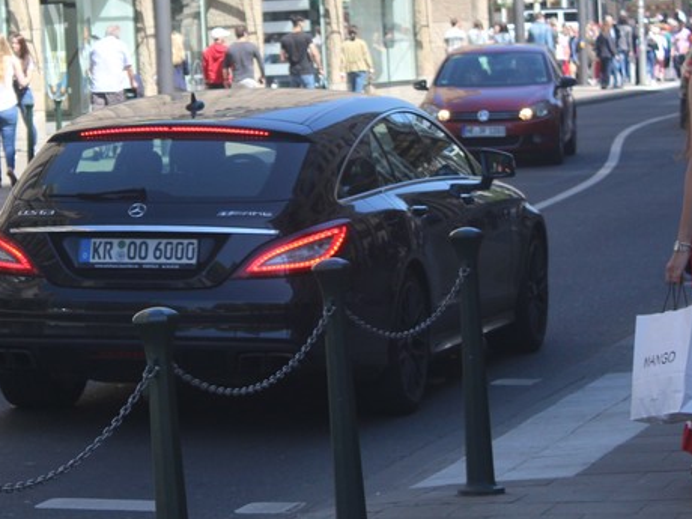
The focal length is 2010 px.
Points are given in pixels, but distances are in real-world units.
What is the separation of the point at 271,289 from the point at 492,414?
1.47 m

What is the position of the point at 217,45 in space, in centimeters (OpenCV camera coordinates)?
(-193, -321, 3022)

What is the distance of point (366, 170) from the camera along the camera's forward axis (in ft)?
31.3

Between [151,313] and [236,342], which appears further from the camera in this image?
[236,342]

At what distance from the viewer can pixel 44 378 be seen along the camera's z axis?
31.7ft

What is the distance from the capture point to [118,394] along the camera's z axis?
1012 centimetres

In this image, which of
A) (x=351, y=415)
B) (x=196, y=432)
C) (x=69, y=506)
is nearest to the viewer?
(x=351, y=415)

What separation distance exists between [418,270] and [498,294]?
1187 millimetres

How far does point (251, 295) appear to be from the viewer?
28.2 feet

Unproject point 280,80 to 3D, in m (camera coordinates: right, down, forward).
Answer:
(-1.45, -3.96, 44.49)

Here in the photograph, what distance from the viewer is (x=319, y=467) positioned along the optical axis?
27.5 ft

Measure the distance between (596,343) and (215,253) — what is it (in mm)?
3537

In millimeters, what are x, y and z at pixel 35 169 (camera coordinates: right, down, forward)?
(-1447, -421, 9386)

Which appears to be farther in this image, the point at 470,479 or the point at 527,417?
the point at 527,417

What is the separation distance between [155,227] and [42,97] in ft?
89.7

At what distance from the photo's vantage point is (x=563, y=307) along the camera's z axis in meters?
13.1

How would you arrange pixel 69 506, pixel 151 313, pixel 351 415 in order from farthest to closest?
pixel 69 506, pixel 351 415, pixel 151 313

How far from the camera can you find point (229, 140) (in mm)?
9166

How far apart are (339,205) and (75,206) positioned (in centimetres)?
117

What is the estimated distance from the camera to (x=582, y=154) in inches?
1094

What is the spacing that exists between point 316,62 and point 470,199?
25.1 m

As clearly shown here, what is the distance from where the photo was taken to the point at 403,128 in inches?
406

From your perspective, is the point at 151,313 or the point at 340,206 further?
the point at 340,206
